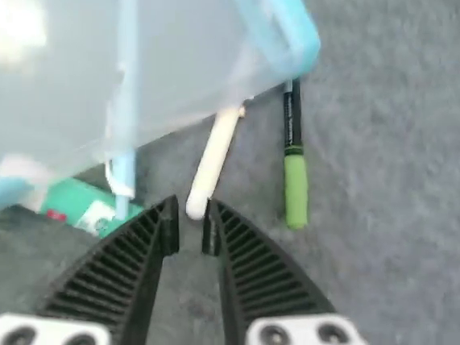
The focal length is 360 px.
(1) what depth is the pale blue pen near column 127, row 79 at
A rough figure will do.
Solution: 20 cm
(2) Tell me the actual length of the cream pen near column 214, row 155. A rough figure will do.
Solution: 7 cm
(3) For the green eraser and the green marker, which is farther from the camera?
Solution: The green marker
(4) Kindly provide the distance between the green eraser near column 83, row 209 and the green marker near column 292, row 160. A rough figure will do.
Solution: 12 cm
